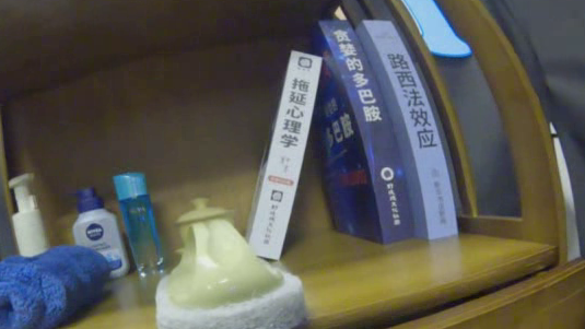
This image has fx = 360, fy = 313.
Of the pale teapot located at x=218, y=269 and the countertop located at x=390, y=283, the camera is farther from the countertop.
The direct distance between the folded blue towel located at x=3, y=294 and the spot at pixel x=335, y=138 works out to 36.4cm.
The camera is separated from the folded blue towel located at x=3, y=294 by 17.0cm.
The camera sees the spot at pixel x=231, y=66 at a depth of 55.3cm.
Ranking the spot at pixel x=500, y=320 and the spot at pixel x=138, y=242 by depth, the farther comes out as the spot at pixel x=138, y=242.
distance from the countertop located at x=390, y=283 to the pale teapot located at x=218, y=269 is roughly 10.6cm
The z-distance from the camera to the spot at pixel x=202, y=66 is 54.4cm.
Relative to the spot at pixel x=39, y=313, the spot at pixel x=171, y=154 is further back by 33.1cm.
